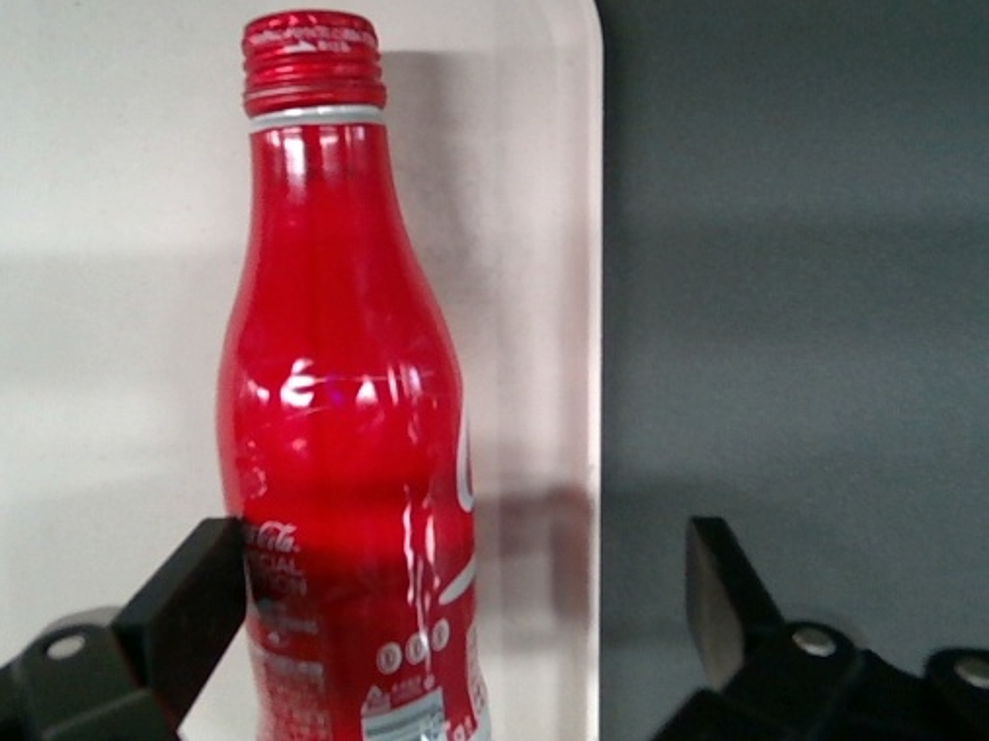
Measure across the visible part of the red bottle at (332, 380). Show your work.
Physical span: about 4.6 cm
Endpoints: (219, 390), (460, 369)
Span in pixels = sqrt((460 - 219)^2 + (390 - 369)^2) = 242 px
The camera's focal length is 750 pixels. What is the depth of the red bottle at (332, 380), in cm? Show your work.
Depth = focal length * physical span / span in pixels = 750 * 4.6 / 242 = 14.3 cm
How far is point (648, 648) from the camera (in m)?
0.20
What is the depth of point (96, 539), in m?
0.19
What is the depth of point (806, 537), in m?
0.20
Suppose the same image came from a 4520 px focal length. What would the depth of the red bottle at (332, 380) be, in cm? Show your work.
Depth = focal length * physical span / span in pixels = 4520 * 4.6 / 242 = 85.9 cm
